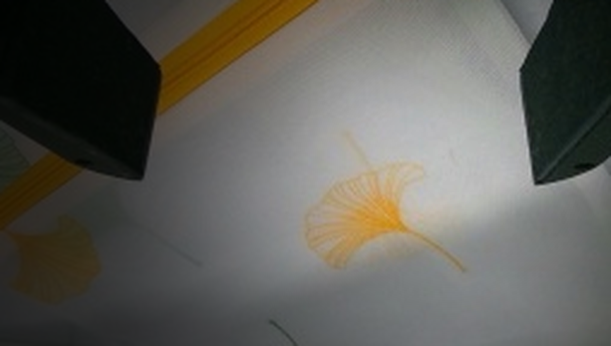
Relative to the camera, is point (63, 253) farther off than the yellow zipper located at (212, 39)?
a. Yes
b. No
a
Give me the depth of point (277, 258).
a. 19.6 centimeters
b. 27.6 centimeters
a
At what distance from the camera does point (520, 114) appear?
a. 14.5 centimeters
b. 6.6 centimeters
a
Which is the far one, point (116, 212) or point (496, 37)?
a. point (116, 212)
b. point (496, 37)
a
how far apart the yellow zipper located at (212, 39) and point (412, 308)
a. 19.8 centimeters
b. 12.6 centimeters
b
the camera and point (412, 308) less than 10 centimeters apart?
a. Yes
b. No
b
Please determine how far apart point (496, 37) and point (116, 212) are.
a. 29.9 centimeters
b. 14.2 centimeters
b
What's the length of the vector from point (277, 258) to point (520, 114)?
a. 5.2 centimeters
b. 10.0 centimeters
b
